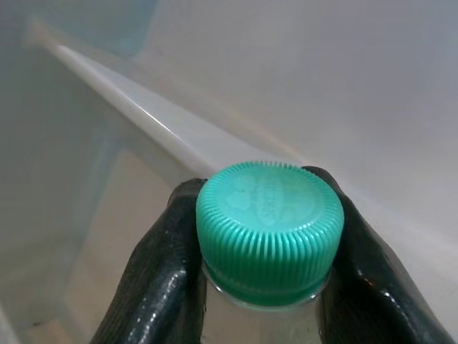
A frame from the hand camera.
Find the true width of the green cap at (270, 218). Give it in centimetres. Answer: 3.1 cm
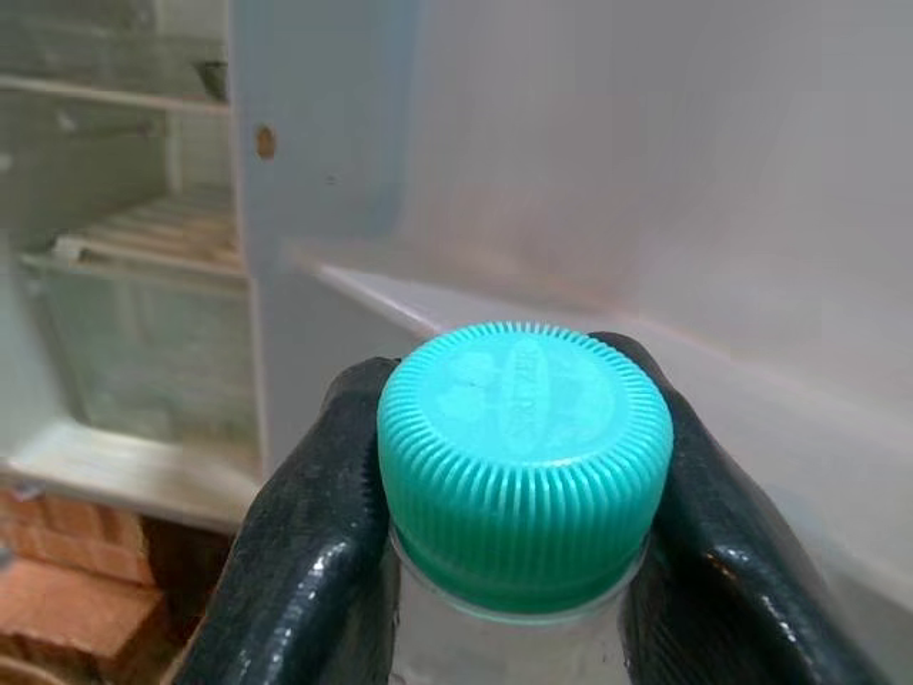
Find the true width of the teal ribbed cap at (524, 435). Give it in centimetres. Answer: 3.0 cm
